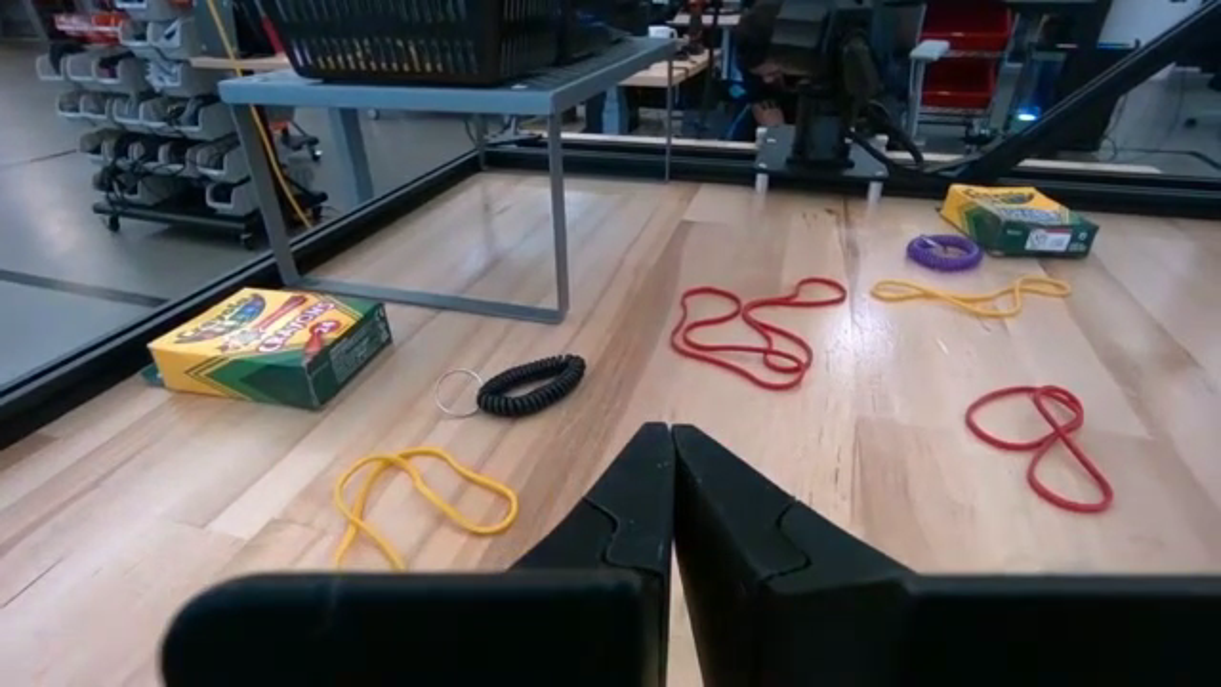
(1) If you measured straight from the basket at column 392, row 41 to the box at column 277, row 346 with a ruler, what would you get?
Solution: It's about 16.9 cm.
(2) the box at column 277, row 346, width
Solution: Something like 10.5 cm.
(3) For this image, determine the depth of the box at column 277, row 346.
Solution: The box at column 277, row 346 sits about 31.3 cm away.
